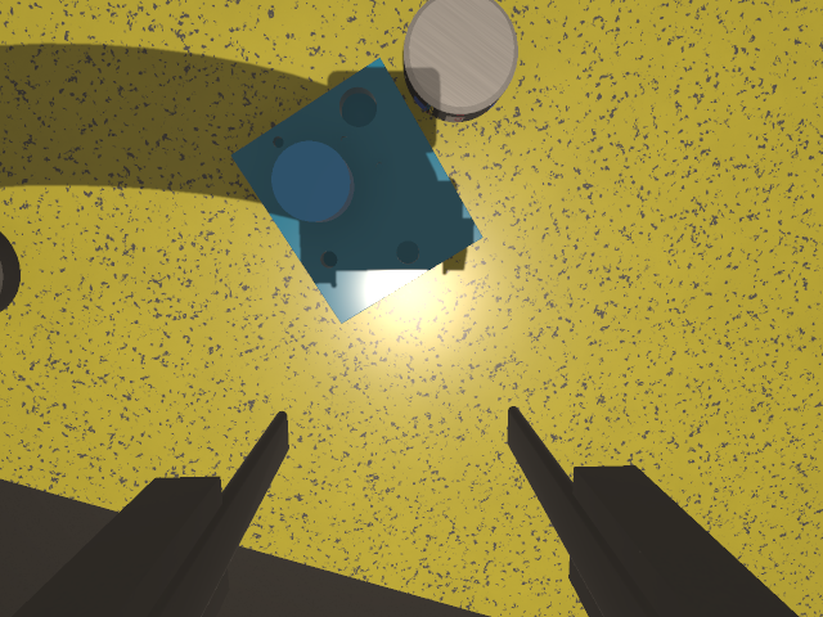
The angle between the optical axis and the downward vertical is 10 degrees.
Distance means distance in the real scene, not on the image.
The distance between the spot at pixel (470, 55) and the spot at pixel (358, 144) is 10.4 centimeters.
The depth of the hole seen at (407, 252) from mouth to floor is 0.8 centimeters.
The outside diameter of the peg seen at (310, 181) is 5.4 centimeters.
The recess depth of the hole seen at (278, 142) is 0.6 centimeters.
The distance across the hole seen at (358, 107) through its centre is 2.8 centimeters.
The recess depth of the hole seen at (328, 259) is 1.3 centimeters.
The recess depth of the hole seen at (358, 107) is 1.4 centimeters.
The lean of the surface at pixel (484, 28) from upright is 90 degrees.
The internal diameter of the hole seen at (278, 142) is 0.8 centimeters.
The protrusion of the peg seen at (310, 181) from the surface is 2.7 centimeters.
